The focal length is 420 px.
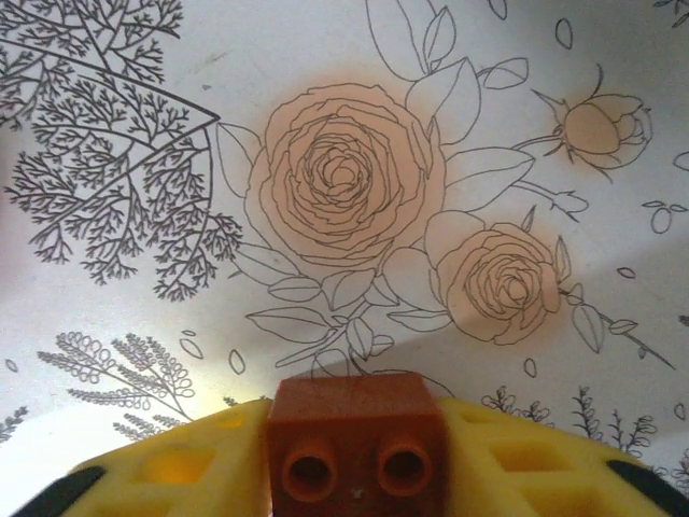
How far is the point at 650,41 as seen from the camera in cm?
8.7

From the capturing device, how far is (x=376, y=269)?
0.298ft

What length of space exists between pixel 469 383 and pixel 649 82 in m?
0.075

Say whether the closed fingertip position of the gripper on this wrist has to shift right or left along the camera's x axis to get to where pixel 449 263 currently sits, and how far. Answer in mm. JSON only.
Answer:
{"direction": "right", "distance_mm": 21}

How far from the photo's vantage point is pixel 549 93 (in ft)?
0.288

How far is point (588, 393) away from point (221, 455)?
81 mm

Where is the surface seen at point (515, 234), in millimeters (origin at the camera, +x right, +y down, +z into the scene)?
(36, -5, 91)

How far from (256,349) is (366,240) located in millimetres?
34

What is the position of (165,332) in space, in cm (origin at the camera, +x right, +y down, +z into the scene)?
(-4.0, 1.6, 9.1)

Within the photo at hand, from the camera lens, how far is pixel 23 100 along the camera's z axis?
0.279ft

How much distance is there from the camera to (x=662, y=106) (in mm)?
89

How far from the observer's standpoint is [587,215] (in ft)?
0.298

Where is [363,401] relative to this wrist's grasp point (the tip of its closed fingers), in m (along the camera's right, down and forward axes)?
(0.002, -0.007, -0.011)

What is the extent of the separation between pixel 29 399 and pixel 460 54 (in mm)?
119

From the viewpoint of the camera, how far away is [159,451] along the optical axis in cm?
6.9

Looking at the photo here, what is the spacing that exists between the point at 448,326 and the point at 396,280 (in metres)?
0.016

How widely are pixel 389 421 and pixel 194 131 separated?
69 mm

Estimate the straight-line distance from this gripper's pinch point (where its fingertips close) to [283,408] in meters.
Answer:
0.020

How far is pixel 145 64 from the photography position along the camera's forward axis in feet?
0.279

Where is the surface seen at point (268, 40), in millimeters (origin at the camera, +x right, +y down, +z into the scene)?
(-16, -44, 85)

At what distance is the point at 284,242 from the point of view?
0.090m
